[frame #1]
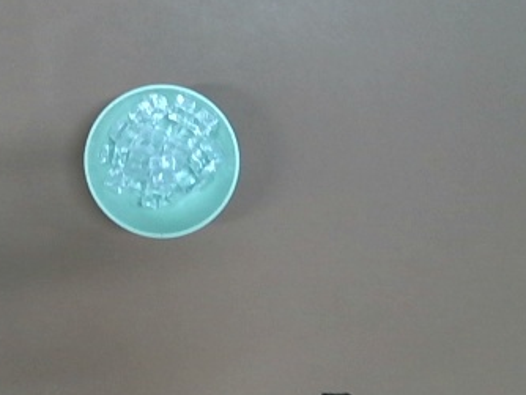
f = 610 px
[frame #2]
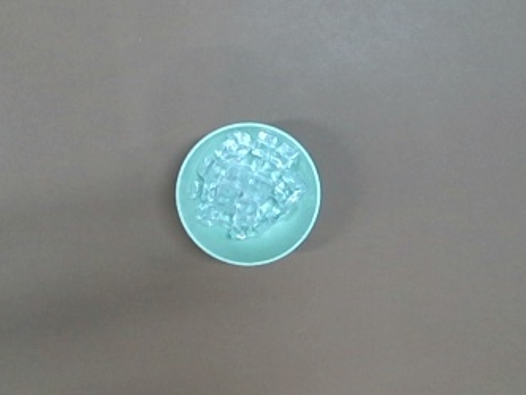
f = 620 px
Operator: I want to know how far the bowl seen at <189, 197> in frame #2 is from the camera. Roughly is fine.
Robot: 59 cm, roughly.
